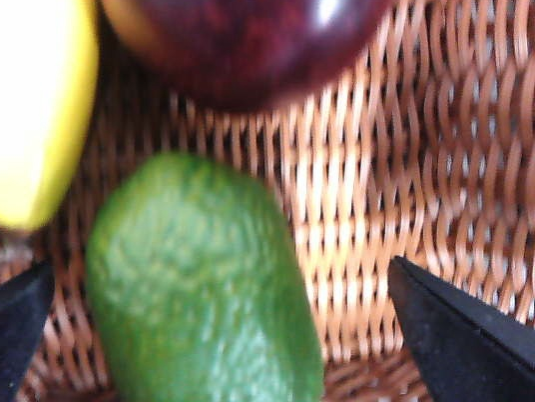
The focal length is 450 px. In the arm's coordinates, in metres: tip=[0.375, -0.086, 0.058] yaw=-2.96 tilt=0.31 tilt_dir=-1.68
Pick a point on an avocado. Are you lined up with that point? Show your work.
Avocado: at (201, 287)
Where the gripper would land: (226, 271)
Gap right in the image ~ -0.008 m
Gap up in the image ~ 0.005 m, after correcting for the viewing angle (in raw pixels, the point is below the landing spot)
Image right, in the arm's axes = (cos(yaw), sin(yaw)) = (cos(-2.96), sin(-2.96)) = (-0.984, -0.181)
Image up, in the arm's axes = (-sin(yaw), cos(yaw)) = (0.181, -0.984)
Move = gap right * image right + gap up * image up = -0.008 * (-0.984, -0.181) + 0.005 * (0.181, -0.984) = (0.009, -0.003) m
Target = tip + move = (0.375, -0.086) + (0.009, -0.003) = (0.384, -0.089) m
Distance to move = sqrt(0.009**2 + (-0.003)**2) = 0.009 m
Lined up (within 0.02 m)? 0.009 < 0.02, so yes
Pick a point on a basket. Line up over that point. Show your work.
Basket: at (415, 172)
Where the gripper would land: (226, 271)
Gap right in the image ~ 0.066 m
Gap up in the image ~ 0.023 m
Image right, in the arm's axes = (cos(yaw), sin(yaw)) = (cos(-2.96), sin(-2.96)) = (-0.984, -0.181)
Image up, in the arm's axes = (-sin(yaw), cos(yaw)) = (0.181, -0.984)
Move = gap right * image right + gap up * image up = 0.066 * (-0.984, -0.181) + 0.023 * (0.181, -0.984) = (-0.061, -0.035) m
Target = tip + move = (0.375, -0.086) + (-0.061, -0.035) = (0.314, -0.121) m
Distance to move = sqrt((-0.061)**2 + (-0.035)**2) = 0.070 m
Lined up already (within 0.02 m)? 0.070 >= 0.02, so no
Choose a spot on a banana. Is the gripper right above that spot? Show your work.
Banana: at (1, 62)
Where the gripper would land: (226, 271)
Gap right in the image ~ -0.050 m
Gap up in the image ~ 0.053 m
Image right, in the arm's axes = (cos(yaw), sin(yaw)) = (cos(-2.96), sin(-2.96)) = (-0.984, -0.181)
Image up, in the arm's axes = (-sin(yaw), cos(yaw)) = (0.181, -0.984)
Move = gap right * image right + gap up * image up = -0.050 * (-0.984, -0.181) + 0.053 * (0.181, -0.984) = (0.059, -0.043) m
Target = tip + move = (0.375, -0.086) + (0.059, -0.043) = (0.434, -0.129) m
Distance to move = sqrt(0.059**2 + (-0.043)**2) = 0.073 m
Lined up (within 0.02 m)? 0.073 >= 0.02, so no
